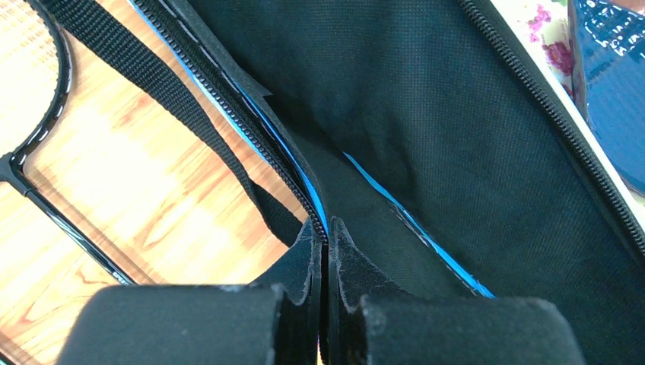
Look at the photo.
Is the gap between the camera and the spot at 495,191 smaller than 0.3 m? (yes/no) Yes.
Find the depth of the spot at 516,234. 0.180 m.
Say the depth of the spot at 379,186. 0.230 m.
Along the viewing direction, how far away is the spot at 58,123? 0.242 m.
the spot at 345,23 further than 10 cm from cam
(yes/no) Yes.
